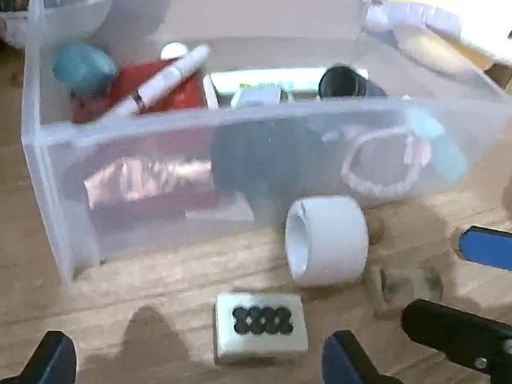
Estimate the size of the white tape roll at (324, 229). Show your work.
Actual size ≈ 3.6 cm
Edges: (322, 196), (331, 284)
Apparent size = √((331 - 322)² + (284 - 196)²) = 88 px
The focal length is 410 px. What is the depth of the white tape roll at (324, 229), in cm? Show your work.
Depth = focal length · actual size / apparent size = 410 · 3.6 / 88 = 16.8 cm
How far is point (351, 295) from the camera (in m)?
0.181
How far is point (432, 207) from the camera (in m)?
0.225
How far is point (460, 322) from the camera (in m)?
0.125
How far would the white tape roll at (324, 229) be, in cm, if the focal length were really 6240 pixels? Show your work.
Depth = focal length · actual size / apparent size = 6240 · 3.6 / 88 = 255.3 cm
